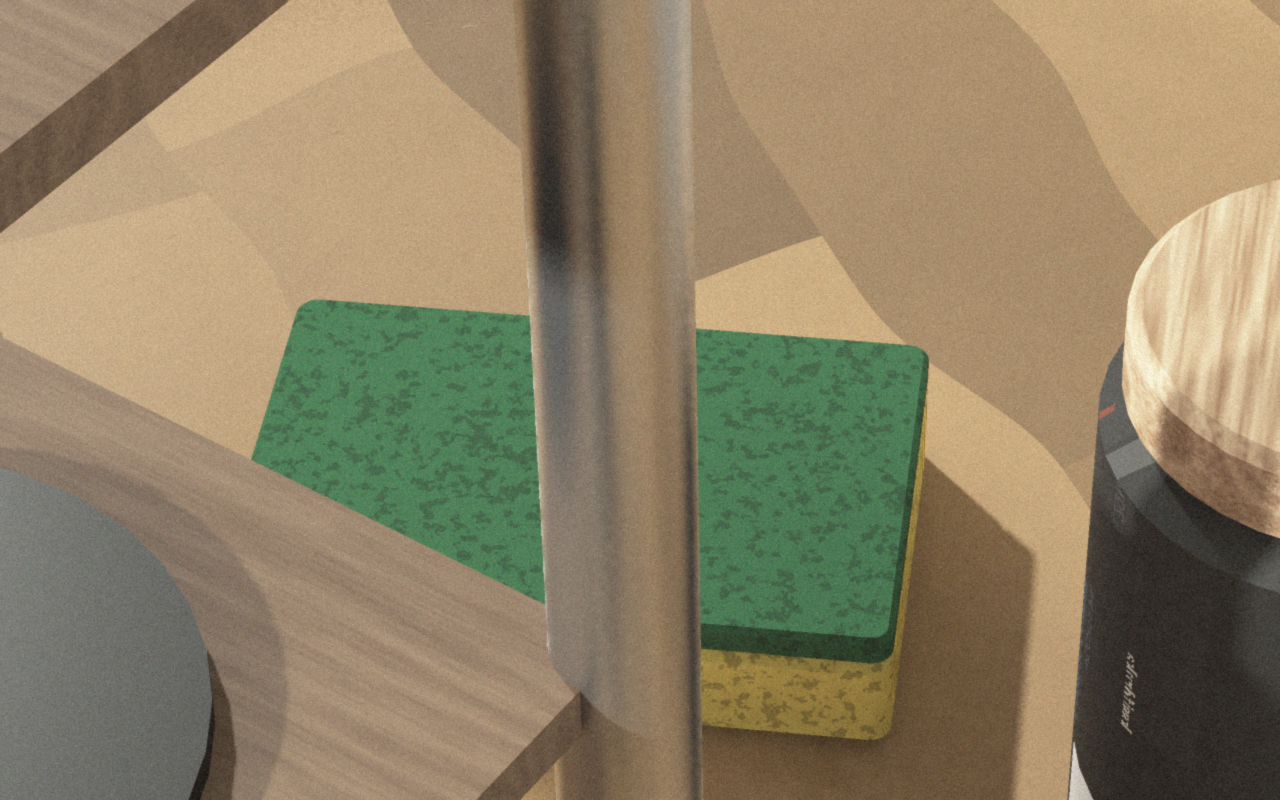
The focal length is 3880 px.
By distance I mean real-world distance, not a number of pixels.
[INFO] straight-line distance the spot at pixel (x=751, y=386) to the spot at pixel (x=321, y=290): 10.1 cm.
[INFO] range to the spot at pixel (x=423, y=539): 64.6 cm.
[INFO] the spot at pixel (x=614, y=799) to the spot at pixel (x=813, y=329) dist: 25.8 cm.
[INFO] the spot at pixel (x=1224, y=487) → the spot at pixel (x=423, y=539) length: 17.7 cm.
